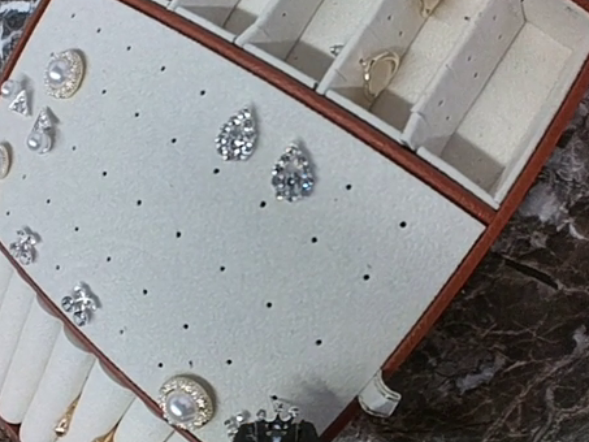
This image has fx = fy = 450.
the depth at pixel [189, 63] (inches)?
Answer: 4.2 in
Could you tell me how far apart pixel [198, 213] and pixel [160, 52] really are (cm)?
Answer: 4.5 cm
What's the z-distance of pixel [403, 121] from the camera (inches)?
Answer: 4.4 in
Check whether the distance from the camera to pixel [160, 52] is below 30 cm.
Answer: yes
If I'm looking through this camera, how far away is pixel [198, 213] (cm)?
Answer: 10.7 cm
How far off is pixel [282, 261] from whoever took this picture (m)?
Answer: 0.101 m
